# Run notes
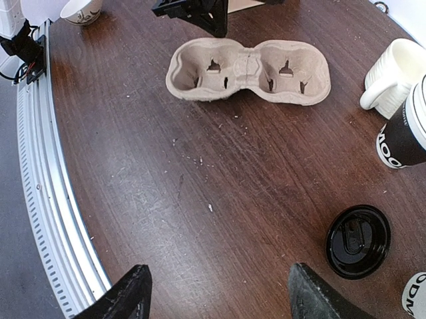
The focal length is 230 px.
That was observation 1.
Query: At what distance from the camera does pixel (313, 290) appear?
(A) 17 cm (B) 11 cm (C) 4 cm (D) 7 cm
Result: D
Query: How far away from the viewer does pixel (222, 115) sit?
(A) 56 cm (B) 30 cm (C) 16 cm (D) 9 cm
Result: B
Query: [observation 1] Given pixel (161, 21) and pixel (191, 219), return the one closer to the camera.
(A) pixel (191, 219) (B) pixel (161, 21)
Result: A
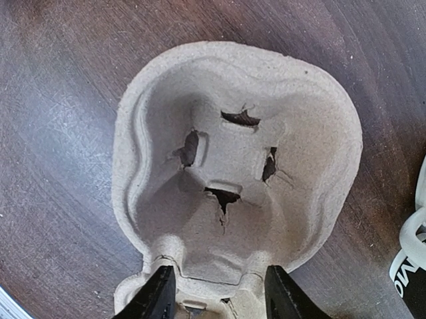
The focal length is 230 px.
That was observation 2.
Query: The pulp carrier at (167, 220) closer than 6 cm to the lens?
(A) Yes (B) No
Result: B
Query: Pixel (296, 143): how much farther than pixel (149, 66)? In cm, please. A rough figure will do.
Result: 3 cm
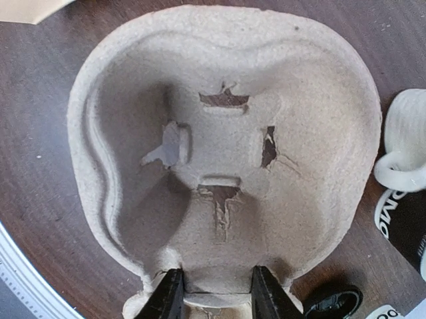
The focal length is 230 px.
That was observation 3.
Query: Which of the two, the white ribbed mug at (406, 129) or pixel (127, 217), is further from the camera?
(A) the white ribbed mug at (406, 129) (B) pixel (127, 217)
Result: A
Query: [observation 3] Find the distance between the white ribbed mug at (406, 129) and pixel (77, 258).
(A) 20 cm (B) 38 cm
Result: B
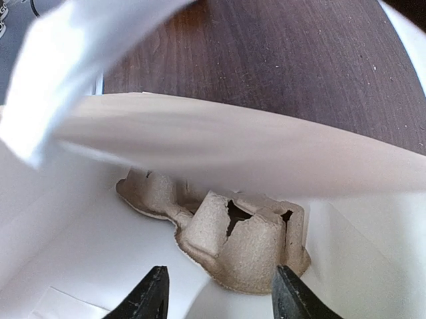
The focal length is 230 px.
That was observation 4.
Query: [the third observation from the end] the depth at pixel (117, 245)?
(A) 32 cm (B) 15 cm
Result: B
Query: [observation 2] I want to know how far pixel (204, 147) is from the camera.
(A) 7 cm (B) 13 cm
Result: B
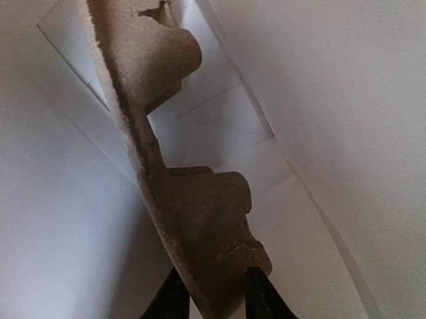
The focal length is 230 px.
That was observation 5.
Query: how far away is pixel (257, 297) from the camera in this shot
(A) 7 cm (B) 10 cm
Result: A
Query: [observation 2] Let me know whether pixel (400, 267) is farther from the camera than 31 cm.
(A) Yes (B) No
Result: B
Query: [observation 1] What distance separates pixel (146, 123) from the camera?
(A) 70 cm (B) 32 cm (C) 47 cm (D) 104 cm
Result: B
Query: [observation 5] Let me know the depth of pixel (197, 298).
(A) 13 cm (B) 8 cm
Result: B
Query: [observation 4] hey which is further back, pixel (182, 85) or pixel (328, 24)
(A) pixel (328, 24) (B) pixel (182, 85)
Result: A
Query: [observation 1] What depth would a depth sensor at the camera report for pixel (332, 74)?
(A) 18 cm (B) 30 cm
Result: B
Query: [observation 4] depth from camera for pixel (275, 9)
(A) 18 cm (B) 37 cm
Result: B
